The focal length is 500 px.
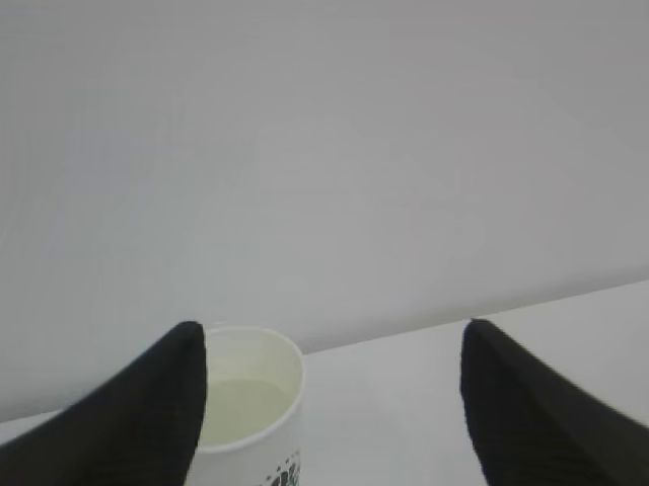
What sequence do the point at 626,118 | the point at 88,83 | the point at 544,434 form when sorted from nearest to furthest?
the point at 544,434
the point at 88,83
the point at 626,118

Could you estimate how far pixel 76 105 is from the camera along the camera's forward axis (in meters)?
0.32

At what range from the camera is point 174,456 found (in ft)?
0.31

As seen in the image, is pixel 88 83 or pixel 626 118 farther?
pixel 626 118

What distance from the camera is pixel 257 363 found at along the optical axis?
11.37 inches

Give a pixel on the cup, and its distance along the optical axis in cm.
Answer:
[255, 406], 27.8 cm

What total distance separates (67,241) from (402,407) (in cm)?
27.6

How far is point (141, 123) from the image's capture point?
13.25 inches

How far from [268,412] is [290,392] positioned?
1.7 centimetres

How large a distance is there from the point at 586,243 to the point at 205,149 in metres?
0.39

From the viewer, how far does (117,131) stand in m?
0.34

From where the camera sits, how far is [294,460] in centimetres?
25.7

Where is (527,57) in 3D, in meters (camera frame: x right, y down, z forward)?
(0.160, -0.134, 0.396)

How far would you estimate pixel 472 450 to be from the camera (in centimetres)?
34.4

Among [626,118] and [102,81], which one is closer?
[102,81]

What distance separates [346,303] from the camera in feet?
1.50

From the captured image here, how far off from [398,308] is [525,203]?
0.504ft

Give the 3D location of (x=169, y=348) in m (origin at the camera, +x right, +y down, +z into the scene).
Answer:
(-0.030, 0.024, 0.098)
